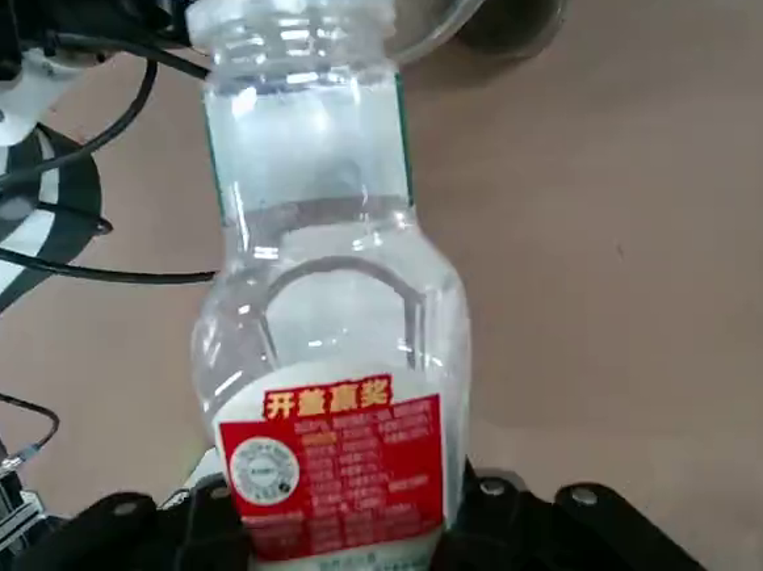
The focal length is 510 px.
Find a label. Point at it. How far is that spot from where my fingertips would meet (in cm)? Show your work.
Where the fingertips would meet: at (367, 436), depth ≈ 15.6 cm
Label: at (336, 471), depth ≈ 9.1 cm
Ahead = object depth - fingertip depth = 9.1 - 15.6 = -6.5 cm
Right of the fingertips ≈ -0.2 cm
Down from the fingertips ≈ -1.6 cm
Straight-line distance = √(ahead² + right² + down²) = √((-6.5)² + (-0.2)² + (-1.6)²) = 6.7 cm
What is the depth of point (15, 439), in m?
1.076
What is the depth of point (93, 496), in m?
1.031
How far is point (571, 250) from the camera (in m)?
0.523
